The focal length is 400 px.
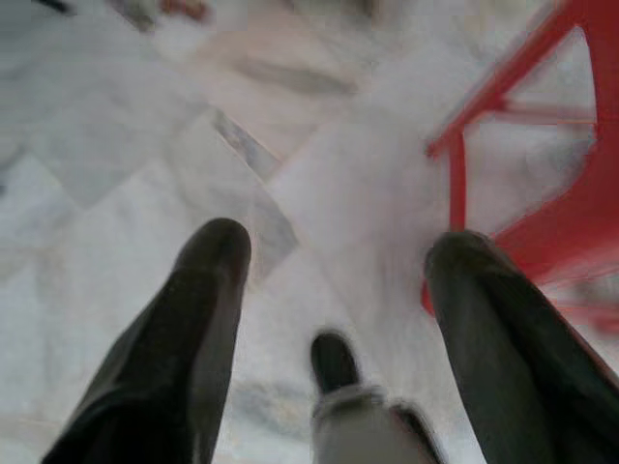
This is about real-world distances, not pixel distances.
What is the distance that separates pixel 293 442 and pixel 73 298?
441 millimetres

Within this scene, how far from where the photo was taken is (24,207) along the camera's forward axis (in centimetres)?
76.2

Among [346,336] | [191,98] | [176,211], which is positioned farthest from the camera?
[191,98]

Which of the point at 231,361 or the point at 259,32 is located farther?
the point at 259,32

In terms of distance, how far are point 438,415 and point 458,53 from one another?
693 millimetres

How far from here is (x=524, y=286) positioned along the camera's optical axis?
7.1 cm

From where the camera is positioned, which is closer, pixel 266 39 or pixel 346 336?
pixel 346 336

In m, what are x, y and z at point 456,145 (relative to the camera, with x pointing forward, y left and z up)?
(0.601, -0.223, 0.132)

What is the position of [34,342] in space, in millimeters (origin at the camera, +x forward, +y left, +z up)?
(651, 464, -187)

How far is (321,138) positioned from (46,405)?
64.9 cm

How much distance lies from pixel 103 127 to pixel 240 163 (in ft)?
1.02

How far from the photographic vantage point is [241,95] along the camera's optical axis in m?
0.79

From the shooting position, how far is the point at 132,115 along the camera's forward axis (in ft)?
2.62

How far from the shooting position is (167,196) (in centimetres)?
72.8

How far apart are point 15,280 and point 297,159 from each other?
546 mm

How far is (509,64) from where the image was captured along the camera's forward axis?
1.506ft

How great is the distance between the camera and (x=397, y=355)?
24.76 inches

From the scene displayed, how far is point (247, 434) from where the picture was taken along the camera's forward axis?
1.973 feet

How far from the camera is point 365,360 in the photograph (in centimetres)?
62.8

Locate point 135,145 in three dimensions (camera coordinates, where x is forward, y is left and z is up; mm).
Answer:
(779, 351, 171)

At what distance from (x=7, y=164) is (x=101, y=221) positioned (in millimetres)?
262

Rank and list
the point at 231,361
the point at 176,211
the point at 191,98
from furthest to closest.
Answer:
1. the point at 191,98
2. the point at 176,211
3. the point at 231,361

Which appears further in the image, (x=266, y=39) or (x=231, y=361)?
(x=266, y=39)
